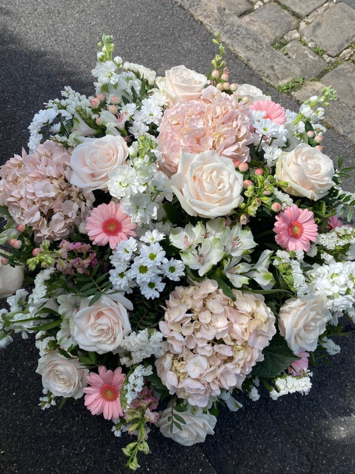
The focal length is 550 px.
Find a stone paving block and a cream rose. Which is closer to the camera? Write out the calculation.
Stone paving block: pixel (270, 22), depth ≈ 150.5 cm
Cream rose: pixel (207, 185), depth ≈ 72.0 cm
Comparison: 72.0 < 150.5
Closer to the camera: cream rose
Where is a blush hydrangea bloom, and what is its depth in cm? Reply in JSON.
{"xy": [212, 340], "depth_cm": 75.6}
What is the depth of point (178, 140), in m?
0.775
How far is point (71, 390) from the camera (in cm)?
82.2
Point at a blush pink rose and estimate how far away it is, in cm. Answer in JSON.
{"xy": [97, 161], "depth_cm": 75.9}
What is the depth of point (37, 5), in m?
1.489
